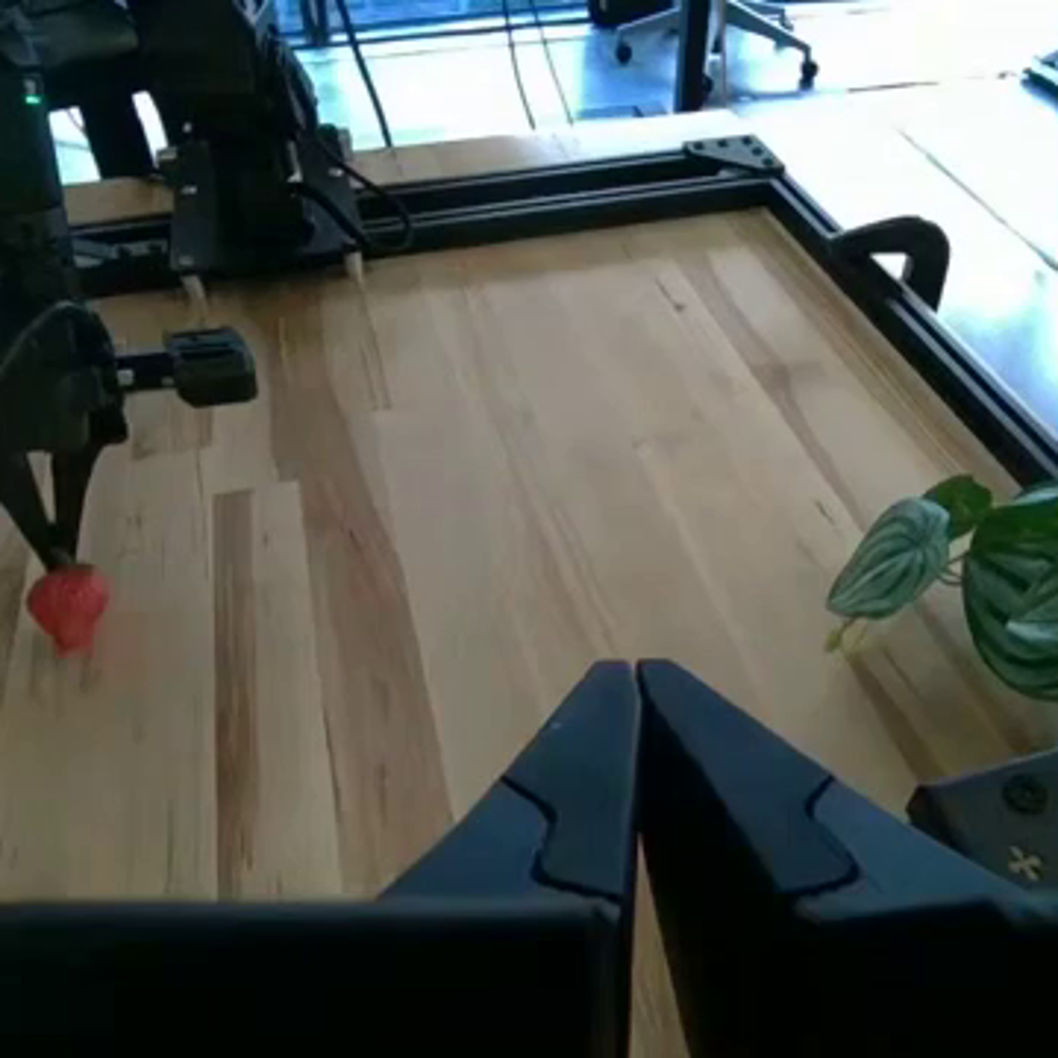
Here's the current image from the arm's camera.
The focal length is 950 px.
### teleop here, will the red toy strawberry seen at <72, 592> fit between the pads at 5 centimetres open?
yes

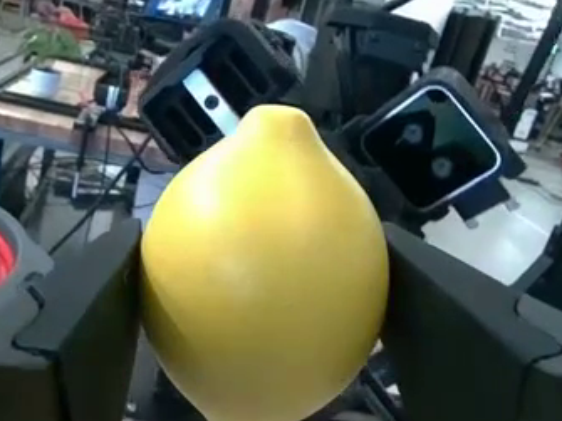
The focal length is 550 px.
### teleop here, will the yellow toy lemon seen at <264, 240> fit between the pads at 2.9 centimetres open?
no

